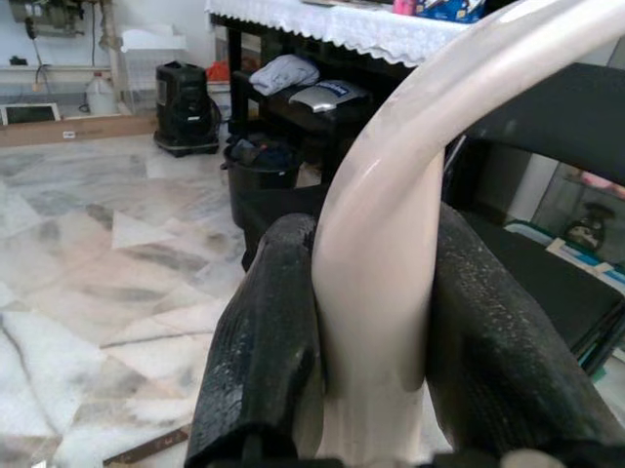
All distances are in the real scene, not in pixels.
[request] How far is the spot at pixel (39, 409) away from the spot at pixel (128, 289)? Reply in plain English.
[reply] Best guess: 36.3cm.
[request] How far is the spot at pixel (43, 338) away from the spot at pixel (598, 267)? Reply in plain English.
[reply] Best guess: 143.3cm.
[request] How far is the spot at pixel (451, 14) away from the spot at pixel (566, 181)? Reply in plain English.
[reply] Best guess: 60.6cm.
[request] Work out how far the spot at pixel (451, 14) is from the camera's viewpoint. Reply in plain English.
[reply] Approximately 101.1cm.
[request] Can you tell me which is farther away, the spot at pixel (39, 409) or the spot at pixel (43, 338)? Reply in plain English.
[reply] It would be the spot at pixel (43, 338).
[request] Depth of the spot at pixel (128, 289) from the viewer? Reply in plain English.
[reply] Roughly 111.5cm from the viewpoint.
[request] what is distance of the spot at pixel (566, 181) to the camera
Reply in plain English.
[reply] Somewhere near 118.5cm.
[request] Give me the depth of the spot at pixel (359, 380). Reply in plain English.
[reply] Approximately 7.3cm.
